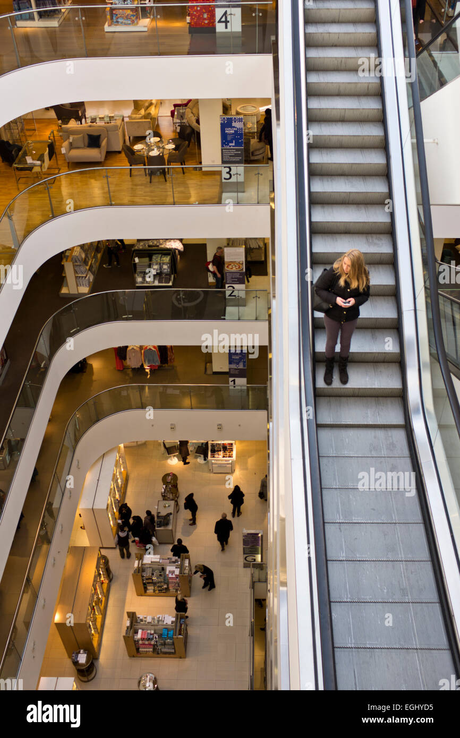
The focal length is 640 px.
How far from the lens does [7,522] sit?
955 cm

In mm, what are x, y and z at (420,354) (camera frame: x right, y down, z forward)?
(1880, -139, 6320)

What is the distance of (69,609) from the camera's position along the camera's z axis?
1277cm

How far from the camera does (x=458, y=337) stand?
19.8 feet

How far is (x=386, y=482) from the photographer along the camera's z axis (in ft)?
19.3

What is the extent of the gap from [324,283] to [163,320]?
25.2ft

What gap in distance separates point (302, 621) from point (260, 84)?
31.1ft

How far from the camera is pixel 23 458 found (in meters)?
10.4

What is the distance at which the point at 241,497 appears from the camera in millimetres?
15359

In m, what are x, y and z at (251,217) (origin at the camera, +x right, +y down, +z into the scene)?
(0.42, -2.92, 12.35)

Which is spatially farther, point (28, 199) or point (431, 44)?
point (28, 199)

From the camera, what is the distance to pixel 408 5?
7.49 m

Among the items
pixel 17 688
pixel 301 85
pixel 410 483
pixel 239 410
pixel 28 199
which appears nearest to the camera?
pixel 410 483

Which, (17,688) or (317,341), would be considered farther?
(17,688)

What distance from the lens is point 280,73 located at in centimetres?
820

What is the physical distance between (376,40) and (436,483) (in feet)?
18.9

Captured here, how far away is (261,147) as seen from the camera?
1306 cm

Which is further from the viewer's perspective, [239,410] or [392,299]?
[239,410]

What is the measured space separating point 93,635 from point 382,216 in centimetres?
1042

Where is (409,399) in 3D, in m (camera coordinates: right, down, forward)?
(1.74, 0.30, 6.21)

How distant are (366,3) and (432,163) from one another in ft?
7.59

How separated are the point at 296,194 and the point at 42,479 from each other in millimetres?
7941

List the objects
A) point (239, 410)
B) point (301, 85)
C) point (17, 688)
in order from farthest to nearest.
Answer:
point (239, 410) → point (17, 688) → point (301, 85)
